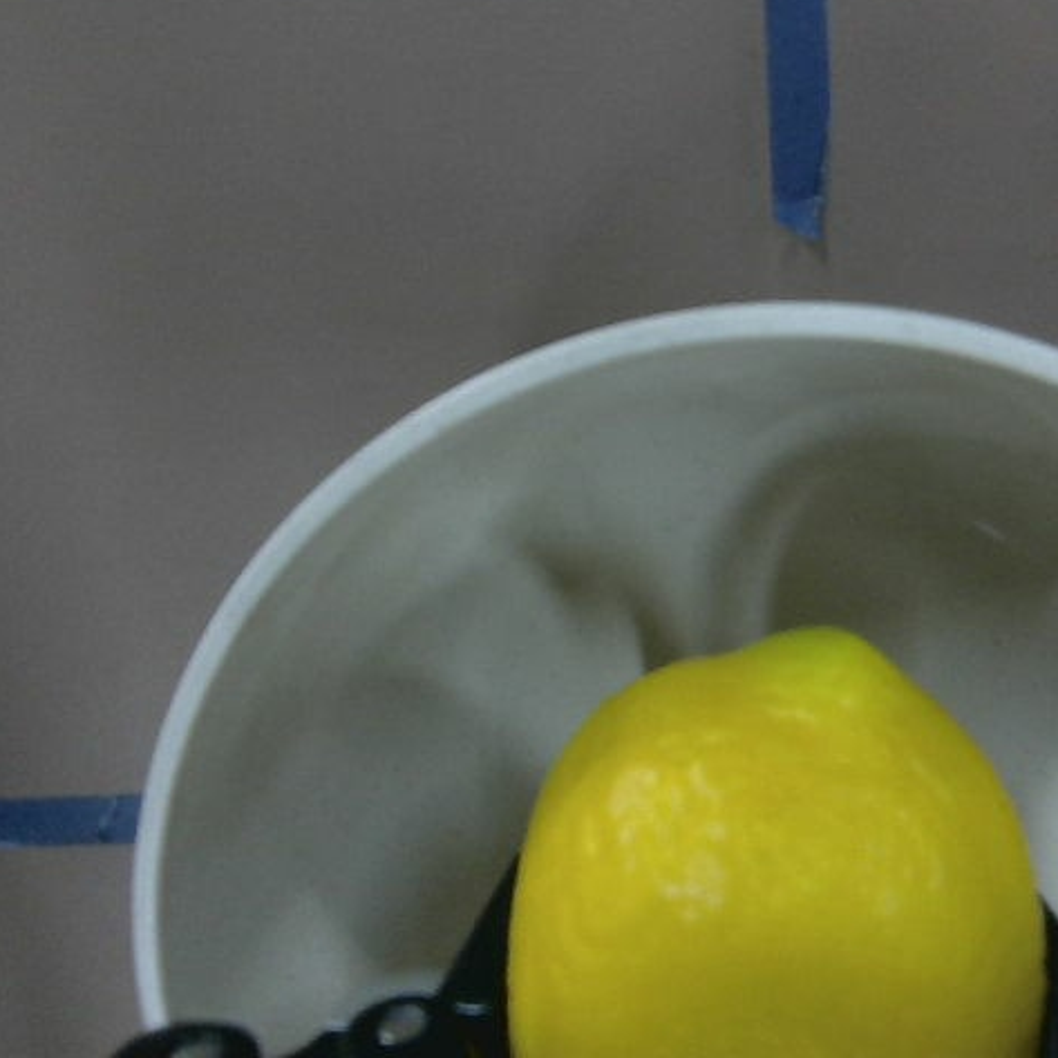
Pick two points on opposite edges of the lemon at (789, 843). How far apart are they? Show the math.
Physical span: about 6.3 cm
Edges: (526, 843), (1025, 843)
Span in pixels = 1025 - 526 = 499 px
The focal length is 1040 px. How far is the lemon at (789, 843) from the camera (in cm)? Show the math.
Depth = focal length * physical span / span in pixels = 1040 * 6.3 / 499 = 13.1 cm
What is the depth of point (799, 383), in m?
0.166
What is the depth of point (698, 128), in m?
0.170
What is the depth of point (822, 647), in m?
0.148
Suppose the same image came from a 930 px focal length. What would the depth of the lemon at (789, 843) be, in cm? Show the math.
Depth = focal length * physical span / span in pixels = 930 * 6.3 / 499 = 11.7 cm
